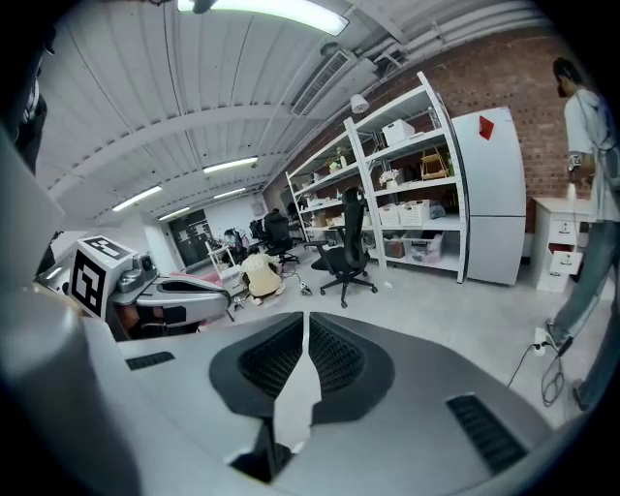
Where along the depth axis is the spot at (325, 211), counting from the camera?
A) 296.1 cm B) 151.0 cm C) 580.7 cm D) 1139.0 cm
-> A)
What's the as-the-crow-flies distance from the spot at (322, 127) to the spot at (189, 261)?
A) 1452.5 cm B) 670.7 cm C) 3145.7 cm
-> B)
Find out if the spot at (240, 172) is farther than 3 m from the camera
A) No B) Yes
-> B)
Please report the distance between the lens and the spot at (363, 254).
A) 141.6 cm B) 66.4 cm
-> A)
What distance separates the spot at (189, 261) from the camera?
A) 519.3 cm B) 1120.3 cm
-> A)
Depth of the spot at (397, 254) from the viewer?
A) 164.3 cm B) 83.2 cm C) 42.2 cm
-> A)
